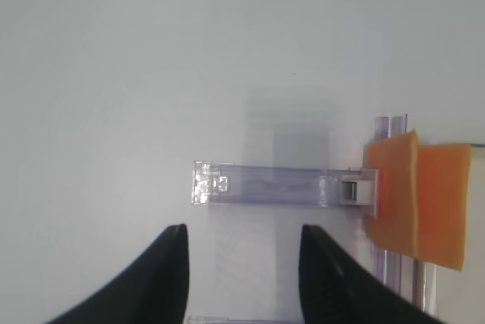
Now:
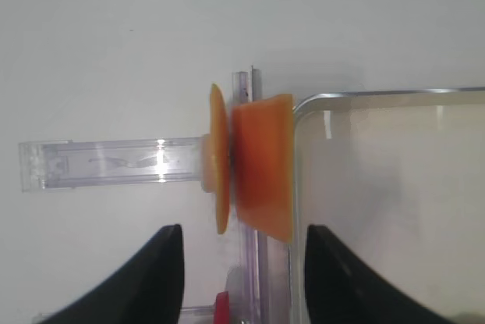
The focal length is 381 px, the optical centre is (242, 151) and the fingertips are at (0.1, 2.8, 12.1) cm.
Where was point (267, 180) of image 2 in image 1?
[436, 213]
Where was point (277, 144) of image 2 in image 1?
[457, 183]
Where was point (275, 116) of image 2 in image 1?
[455, 160]
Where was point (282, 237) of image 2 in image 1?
[450, 264]
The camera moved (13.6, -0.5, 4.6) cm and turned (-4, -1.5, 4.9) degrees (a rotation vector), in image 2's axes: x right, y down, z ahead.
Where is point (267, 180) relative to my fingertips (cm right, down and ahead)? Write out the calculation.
In image 1: (436, 213)
Lens distortion: small
Without the rotation = (436, 213) rotated by (4, 1.5, -4.9) degrees = (451, 169)
Shift in x = 451 - 267 = 184 px
Pixels from centre = 451 - 242 = 209 px
Depth = (focal length * move right - pixels from centre * move ahead) / shift = (381 * 13.6 - 209 * 4.6) / 184 = (5181.6 - 961.4) / 184 = 4220.2 / 184 = 22.9 cm
Right of the camera = (x - centre x) * depth / focal length = (267 - 242) * 22.9 / 381 = 1.5 cm
Down from the camera = (y - centre y) * depth / focal length = (180 - 151) * 22.9 / 381 = 1.7 cm
From the fingertips = (right, down, depth) - fingertips = (1.5, 1.7, 22.9) - (0.1, 2.8, 12.1) = (1.4, -1.1, 10.8) cm
Between the fingers? no
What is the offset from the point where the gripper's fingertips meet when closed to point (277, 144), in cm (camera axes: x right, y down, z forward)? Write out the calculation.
In image 1: (457, 183)
Lens distortion: small
Without the rotation = (457, 183) rotated by (4, 1.5, -4.9) degrees = (471, 138)
Shift in x = 471 - 277 = 194 px
Pixels from centre = 471 - 242 = 229 px
Depth = (focal length * move right - pixels from centre * move ahead) / shift = (381 * 13.6 - 229 * 4.6) / 194 = (5181.6 - 1053.4) / 194 = 4128.2 / 194 = 21.3 cm
Right of the camera = (x - centre x) * depth / focal length = (277 - 242) * 21.3 / 381 = 2.0 cm
Down from the camera = (y - centre y) * depth / focal length = (144 - 151) * 21.3 / 381 = -0.4 cm
From the fingertips = (right, down, depth) - fingertips = (2.0, -0.4, 21.3) - (0.1, 2.8, 12.1) = (1.9, -3.2, 9.2) cm
Between the fingers? no
